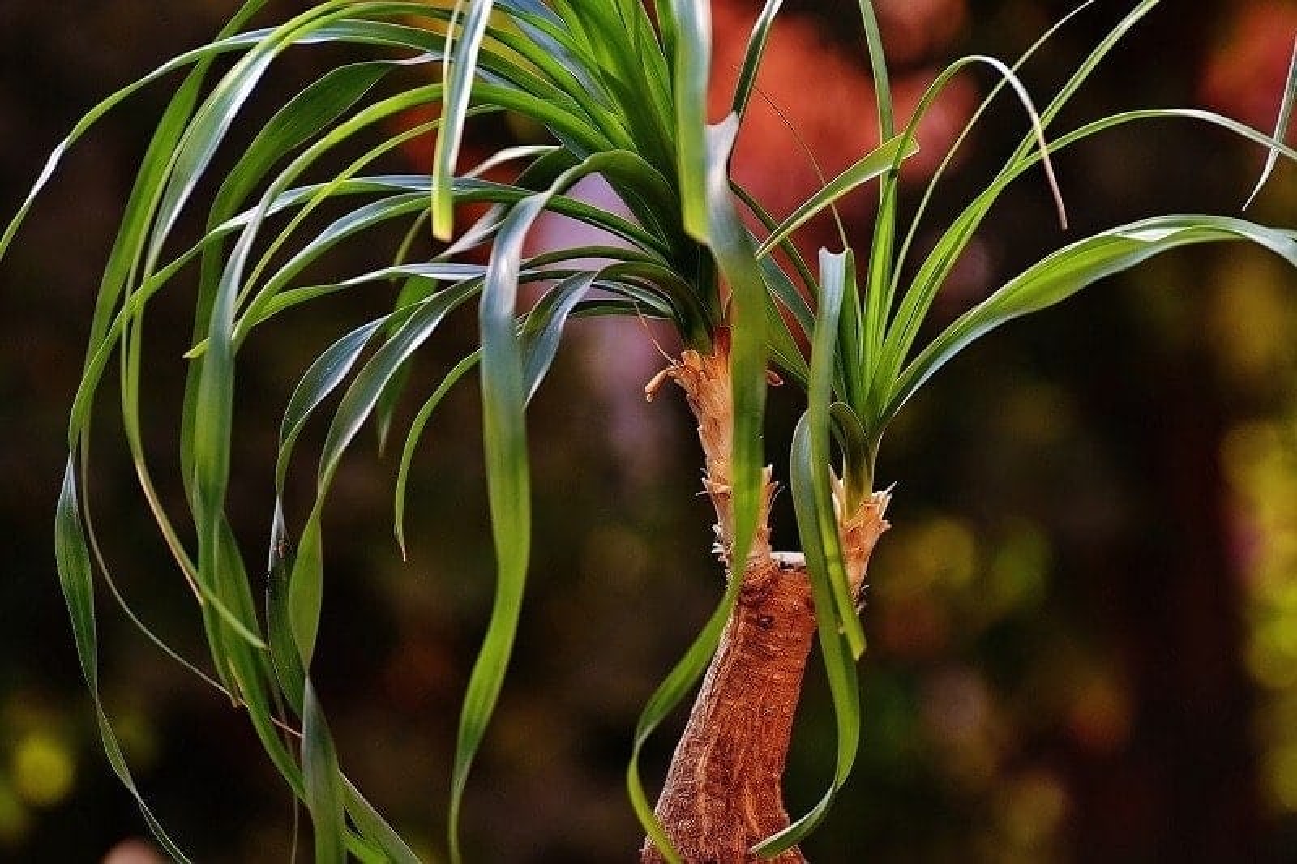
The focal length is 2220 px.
Looking through the camera, the green leaf at pixel (x=740, y=334) is about 33.1 in away.
The camera sees pixel (x=587, y=78) at a depth of 40.2 in.
Along the camera's viewing axis, pixel (x=688, y=289) is 40.3 in out.
Pixel (x=783, y=628) has a depth from the camera of 41.3 in.
Pixel (x=568, y=75) is at a depth of 39.7 in.
